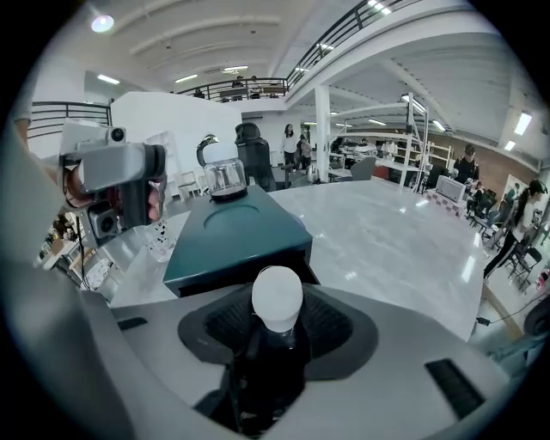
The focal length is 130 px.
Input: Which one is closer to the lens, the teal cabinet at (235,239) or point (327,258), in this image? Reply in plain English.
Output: Of the teal cabinet at (235,239) and point (327,258), nearest the camera position is the teal cabinet at (235,239).
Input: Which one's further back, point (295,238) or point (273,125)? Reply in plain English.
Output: Measured from the camera, the farther of point (295,238) and point (273,125) is point (273,125).
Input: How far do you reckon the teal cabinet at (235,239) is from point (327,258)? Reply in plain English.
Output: The teal cabinet at (235,239) and point (327,258) sit about 178 millimeters from each other.
